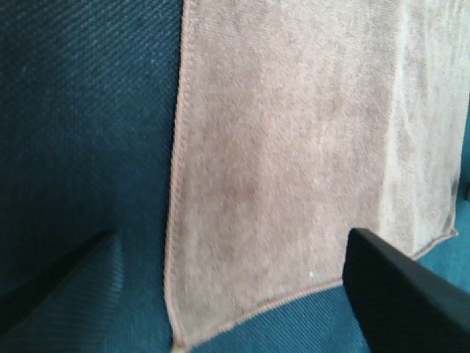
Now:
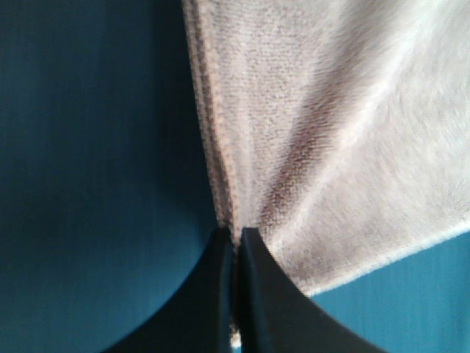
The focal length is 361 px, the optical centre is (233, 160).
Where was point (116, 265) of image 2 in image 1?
out of view
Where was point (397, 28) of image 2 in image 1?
out of view
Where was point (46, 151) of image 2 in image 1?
out of view
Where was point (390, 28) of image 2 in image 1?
out of view
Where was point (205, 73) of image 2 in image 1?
out of view
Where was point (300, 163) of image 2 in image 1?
out of view
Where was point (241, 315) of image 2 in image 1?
on the gripper
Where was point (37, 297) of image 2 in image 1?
out of view
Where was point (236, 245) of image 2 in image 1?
on the gripper
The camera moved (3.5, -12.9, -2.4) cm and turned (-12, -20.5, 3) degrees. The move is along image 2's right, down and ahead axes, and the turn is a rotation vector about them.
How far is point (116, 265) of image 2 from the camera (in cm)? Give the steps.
Match in image 1: out of view, so can't triangulate
Depth by eye ≈ 12.7 cm
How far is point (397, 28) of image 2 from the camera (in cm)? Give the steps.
Match in image 1: out of view, so can't triangulate
Depth by eye ≈ 14.1 cm
